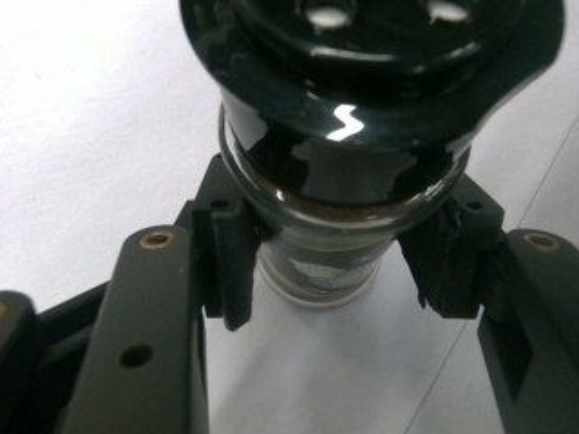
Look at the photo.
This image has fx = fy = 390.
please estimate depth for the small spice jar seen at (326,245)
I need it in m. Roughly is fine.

Roughly 0.06 m.

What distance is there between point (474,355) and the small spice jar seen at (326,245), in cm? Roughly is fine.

It comes to 9 cm.

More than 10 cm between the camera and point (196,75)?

Yes.

